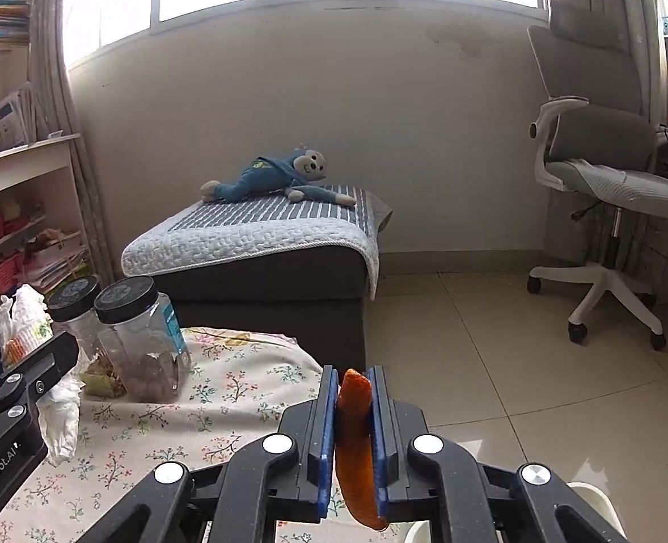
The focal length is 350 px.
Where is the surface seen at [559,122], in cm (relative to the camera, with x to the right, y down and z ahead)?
(70.0, -48.4, 86.6)

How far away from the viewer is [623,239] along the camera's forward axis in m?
1.028

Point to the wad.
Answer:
(22, 329)

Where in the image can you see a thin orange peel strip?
(354, 448)

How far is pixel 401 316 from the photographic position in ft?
3.530

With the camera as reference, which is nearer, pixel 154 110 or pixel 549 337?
pixel 549 337

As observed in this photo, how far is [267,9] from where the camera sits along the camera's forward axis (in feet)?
3.177

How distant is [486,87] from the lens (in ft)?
3.430

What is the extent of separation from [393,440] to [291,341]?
1.597 feet

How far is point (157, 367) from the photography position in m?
0.411

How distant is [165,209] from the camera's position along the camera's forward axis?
1.274 meters

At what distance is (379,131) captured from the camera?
1.143 m

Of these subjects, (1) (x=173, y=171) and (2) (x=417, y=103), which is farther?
(1) (x=173, y=171)

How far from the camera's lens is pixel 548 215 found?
3.905ft

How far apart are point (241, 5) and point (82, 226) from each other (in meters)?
1.053

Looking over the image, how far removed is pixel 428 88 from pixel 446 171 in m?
0.310

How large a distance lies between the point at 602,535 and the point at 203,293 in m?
0.743

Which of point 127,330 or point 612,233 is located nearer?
point 127,330

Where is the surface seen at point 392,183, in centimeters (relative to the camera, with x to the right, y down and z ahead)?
(20.5, -31.6, 121.9)
